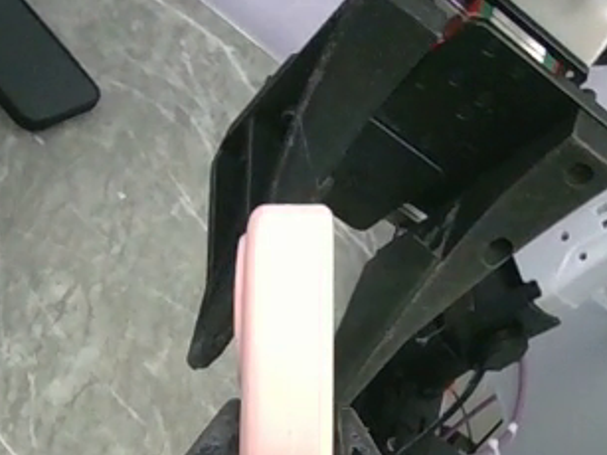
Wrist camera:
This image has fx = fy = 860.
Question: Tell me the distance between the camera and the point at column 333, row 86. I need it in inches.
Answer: 9.1 inches.

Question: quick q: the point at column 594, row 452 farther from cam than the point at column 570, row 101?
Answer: Yes.

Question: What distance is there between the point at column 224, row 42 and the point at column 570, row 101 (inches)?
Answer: 23.4 inches.

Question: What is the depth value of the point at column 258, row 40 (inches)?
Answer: 34.5 inches.

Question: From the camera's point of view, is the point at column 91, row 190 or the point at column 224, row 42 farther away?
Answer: The point at column 224, row 42.

